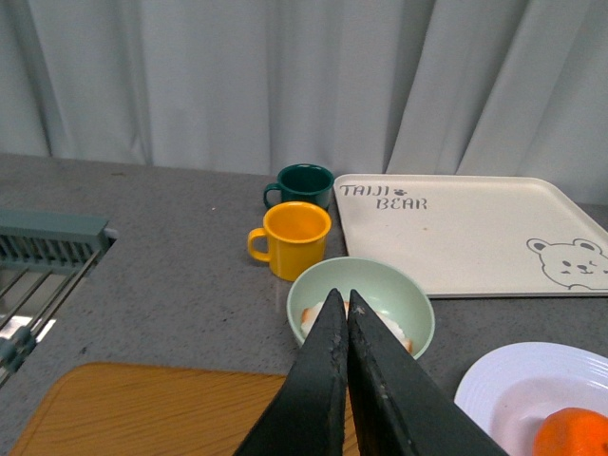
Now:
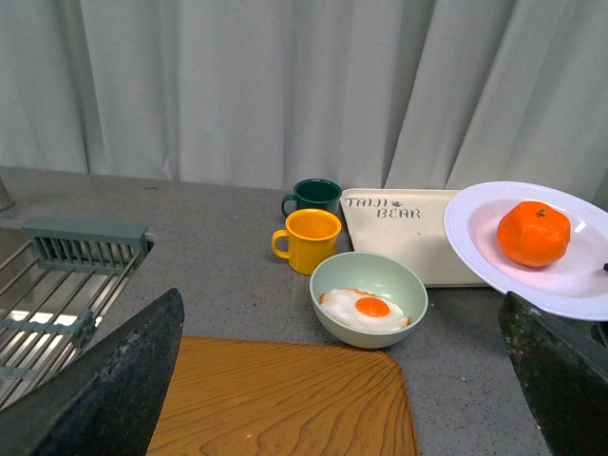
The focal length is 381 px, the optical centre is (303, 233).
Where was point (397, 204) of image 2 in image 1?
[400, 193]
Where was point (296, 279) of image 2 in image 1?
[277, 287]
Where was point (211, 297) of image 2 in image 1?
[172, 311]
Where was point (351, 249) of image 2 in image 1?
[343, 248]
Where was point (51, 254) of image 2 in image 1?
[1, 251]
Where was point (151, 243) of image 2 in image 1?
[112, 240]
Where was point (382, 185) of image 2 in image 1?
[383, 170]
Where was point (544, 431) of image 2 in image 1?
on the gripper
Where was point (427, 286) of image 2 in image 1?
[434, 297]
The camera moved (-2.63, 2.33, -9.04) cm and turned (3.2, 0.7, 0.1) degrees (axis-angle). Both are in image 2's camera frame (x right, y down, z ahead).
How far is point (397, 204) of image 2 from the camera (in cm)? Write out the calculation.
In image 1: (400, 193)
Lens distortion: small
Without the rotation = (400, 193) rotated by (-3.2, -0.7, -0.1) degrees = (395, 214)
Shift in y = 214 - 204 = 10 px
Pixels from centre = 214 - 233 = -19 px
Depth = (focal length * move down - pixels from centre * move ahead) / shift = (381 * 2.33 - (-19) * (-9.04)) / 10 = (887.73 - 171.76) / 10 = 715.97 / 10 = 71.6 cm
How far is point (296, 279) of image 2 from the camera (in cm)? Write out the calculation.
In image 1: (277, 287)
Lens distortion: small
Without the rotation = (277, 287) rotated by (-3.2, -0.7, -0.1) degrees = (272, 309)
Shift in y = 309 - 279 = 30 px
Pixels from centre = 309 - 233 = 76 px
Depth = (focal length * move down - pixels from centre * move ahead) / shift = (381 * 2.33 - 76 * (-9.04)) / 30 = (887.73 - (-687.04)) / 30 = 1574.77 / 30 = 52.5 cm
